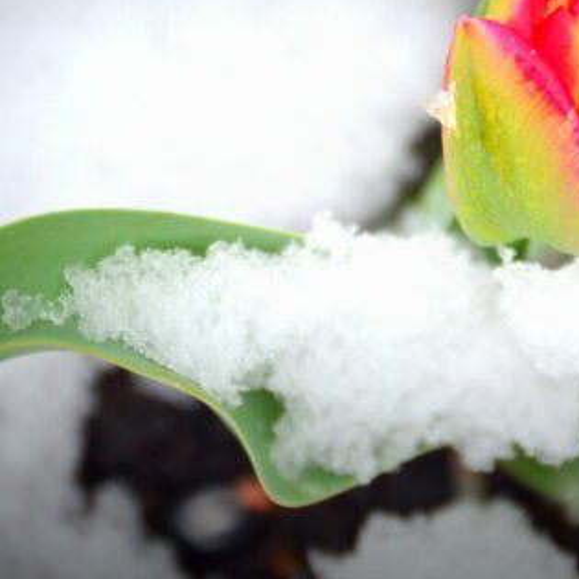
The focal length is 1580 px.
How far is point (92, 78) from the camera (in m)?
0.342
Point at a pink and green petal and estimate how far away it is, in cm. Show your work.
Location: (522, 149)
Endpoints: (460, 21), (572, 252)
Size in the image = sqrt((572 - 460)**2 + (252 - 21)**2) = 257 px
True size ~ 3.8 cm
Distance = focal length * true size / size in the image = 1580 * 3.8 / 257 = 23.4 cm
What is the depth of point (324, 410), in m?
0.267
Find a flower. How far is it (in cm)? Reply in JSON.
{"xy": [578, 92], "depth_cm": 23.4}
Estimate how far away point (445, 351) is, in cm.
27.9
